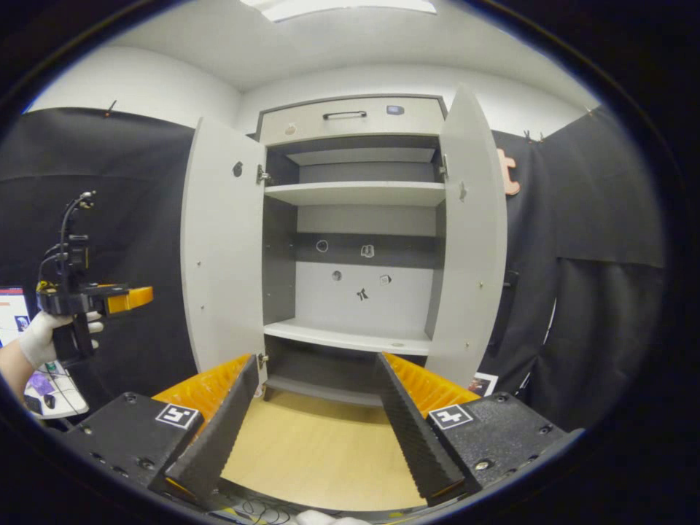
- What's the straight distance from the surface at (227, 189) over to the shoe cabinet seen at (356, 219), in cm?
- around 53.6 centimetres
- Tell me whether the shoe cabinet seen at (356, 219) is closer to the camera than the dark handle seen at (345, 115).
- no
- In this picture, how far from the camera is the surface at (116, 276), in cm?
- around 64.9 centimetres
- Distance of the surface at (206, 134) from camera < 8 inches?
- no
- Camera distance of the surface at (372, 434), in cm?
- around 60.1 centimetres
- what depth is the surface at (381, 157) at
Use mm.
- around 746 millimetres
